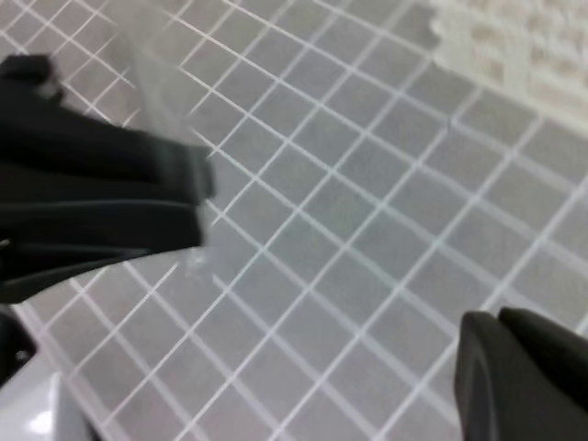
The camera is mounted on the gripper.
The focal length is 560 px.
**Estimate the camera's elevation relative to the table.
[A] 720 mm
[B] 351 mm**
B

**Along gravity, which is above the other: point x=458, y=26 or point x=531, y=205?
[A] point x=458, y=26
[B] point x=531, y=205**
A

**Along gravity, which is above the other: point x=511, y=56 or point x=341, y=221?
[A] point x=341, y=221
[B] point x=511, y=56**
B

